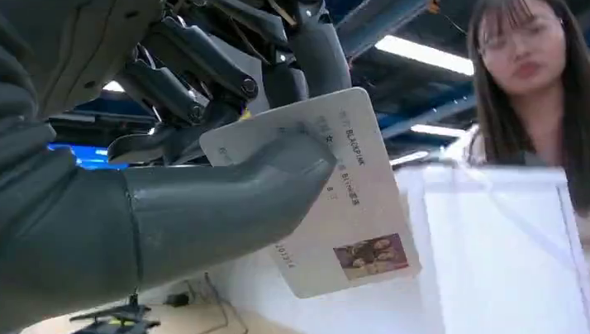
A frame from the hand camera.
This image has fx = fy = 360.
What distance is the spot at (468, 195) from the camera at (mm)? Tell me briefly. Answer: The spot at (468, 195) is at a depth of 324 millimetres.
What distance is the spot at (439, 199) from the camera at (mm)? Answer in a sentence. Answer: The distance from the camera to the spot at (439, 199) is 306 millimetres.
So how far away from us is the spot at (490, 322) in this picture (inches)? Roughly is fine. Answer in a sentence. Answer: In camera coordinates, the spot at (490, 322) has a depth of 12 inches.
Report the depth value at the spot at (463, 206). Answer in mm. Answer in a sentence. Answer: Along the camera's viewing axis, the spot at (463, 206) is 319 millimetres out.
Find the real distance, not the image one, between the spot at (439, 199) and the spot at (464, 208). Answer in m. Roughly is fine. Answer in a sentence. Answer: The vector from the spot at (439, 199) to the spot at (464, 208) has a length of 0.03 metres.
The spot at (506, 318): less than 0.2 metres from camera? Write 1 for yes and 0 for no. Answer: 0
